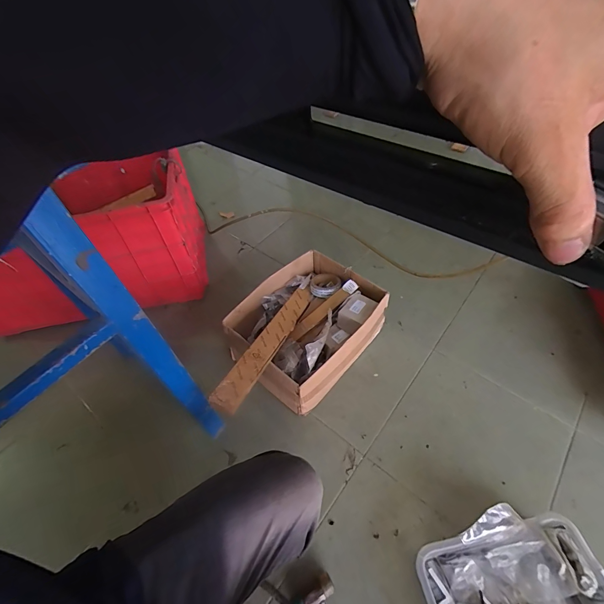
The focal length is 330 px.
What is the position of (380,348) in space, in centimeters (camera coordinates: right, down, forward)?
(25.9, 15.3, 108.3)

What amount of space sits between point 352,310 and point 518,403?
0.547 metres

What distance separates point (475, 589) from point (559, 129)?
0.899m

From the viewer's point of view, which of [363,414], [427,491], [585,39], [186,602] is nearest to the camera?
[585,39]

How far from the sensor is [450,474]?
0.848 meters

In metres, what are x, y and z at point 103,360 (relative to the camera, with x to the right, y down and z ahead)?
(-0.639, 0.189, 1.062)

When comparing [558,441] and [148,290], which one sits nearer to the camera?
[558,441]

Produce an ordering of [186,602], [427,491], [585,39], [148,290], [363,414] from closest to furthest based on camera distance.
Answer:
[585,39] < [186,602] < [427,491] < [363,414] < [148,290]

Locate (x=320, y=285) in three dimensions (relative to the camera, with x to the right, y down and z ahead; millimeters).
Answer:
(61, -56, 1106)

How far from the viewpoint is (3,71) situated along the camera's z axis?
0.121m

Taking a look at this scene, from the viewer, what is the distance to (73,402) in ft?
3.435

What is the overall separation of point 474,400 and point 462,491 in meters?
0.255

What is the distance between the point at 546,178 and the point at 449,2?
0.259 ft

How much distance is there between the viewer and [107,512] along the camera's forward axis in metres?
0.827

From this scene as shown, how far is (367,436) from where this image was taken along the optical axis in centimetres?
91.0

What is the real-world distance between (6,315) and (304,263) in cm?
99.7

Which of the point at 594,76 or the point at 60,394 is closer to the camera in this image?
the point at 594,76

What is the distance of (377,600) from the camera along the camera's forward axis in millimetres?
720

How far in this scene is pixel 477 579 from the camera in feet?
2.255

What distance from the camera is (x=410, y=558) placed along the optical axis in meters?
0.740

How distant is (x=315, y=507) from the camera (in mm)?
592

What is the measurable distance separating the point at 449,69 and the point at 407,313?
3.486ft

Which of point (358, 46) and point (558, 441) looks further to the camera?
point (558, 441)
